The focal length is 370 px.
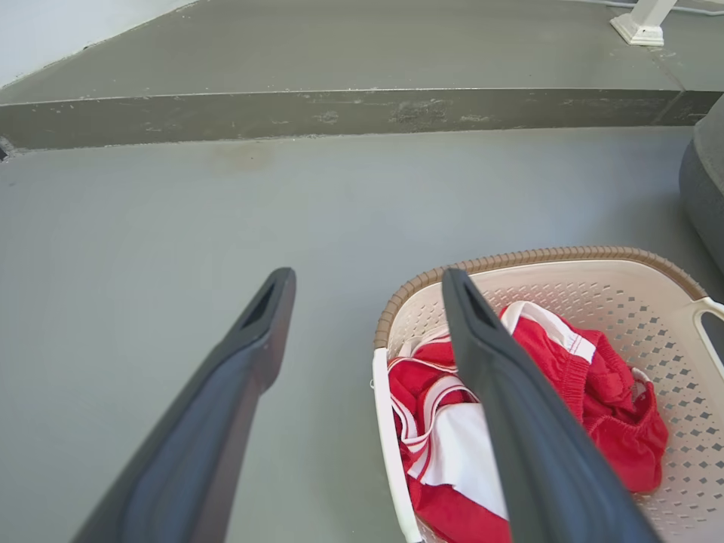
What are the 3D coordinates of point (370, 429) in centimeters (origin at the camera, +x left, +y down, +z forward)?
(-0.8, 15.6, 36.8)

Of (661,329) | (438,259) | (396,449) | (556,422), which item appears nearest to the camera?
(556,422)

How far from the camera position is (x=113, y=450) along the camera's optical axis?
0.34 meters

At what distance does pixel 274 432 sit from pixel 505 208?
0.40m

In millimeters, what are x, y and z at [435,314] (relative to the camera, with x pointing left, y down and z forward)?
(-64, 37, 324)

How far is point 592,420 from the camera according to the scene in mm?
303

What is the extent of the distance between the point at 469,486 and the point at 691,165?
1.566 feet

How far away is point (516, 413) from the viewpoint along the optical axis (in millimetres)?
66

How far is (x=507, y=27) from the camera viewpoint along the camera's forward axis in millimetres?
593

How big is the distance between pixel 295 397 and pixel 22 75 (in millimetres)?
537

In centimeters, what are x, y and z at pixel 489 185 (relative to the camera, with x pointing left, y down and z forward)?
(-18.1, -12.2, 52.1)

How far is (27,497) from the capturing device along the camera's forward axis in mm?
313

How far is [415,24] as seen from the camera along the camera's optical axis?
574mm

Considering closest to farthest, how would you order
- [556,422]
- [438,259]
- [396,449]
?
[556,422] < [396,449] < [438,259]

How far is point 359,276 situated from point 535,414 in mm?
379

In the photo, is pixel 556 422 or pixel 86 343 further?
pixel 86 343

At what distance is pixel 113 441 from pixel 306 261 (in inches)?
10.35

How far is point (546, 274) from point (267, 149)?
1.304ft

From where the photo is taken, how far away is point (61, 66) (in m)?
0.46

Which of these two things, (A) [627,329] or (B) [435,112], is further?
(B) [435,112]

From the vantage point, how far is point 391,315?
27.0 centimetres

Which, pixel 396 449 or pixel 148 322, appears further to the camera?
pixel 148 322

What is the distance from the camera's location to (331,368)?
39.1 cm
